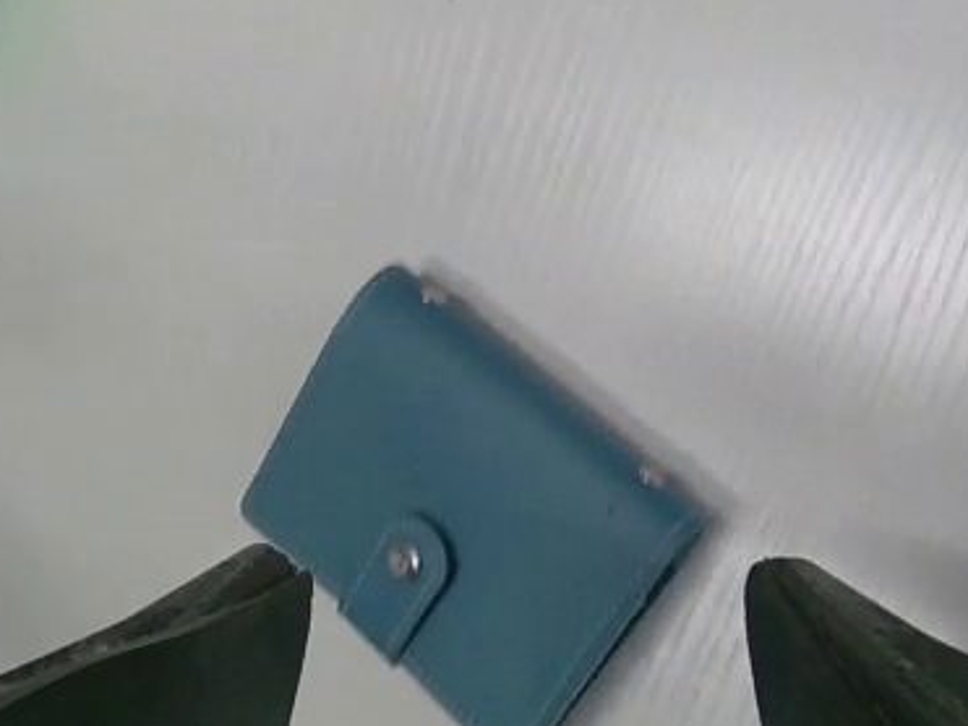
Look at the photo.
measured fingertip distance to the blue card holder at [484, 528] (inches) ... 3.6
